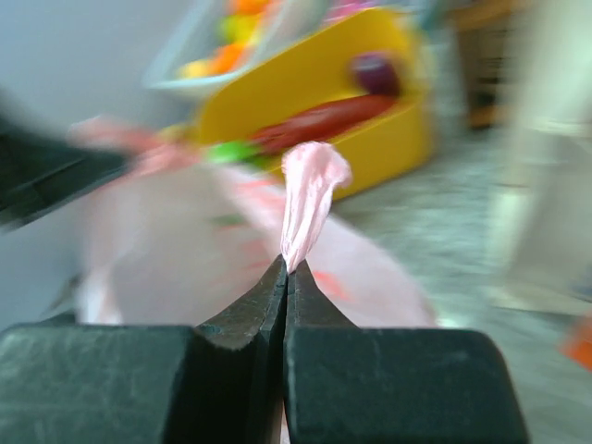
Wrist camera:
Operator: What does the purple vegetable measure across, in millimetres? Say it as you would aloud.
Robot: Forty-eight millimetres
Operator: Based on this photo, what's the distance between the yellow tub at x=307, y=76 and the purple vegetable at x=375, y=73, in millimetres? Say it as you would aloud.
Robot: One hundred seven millimetres
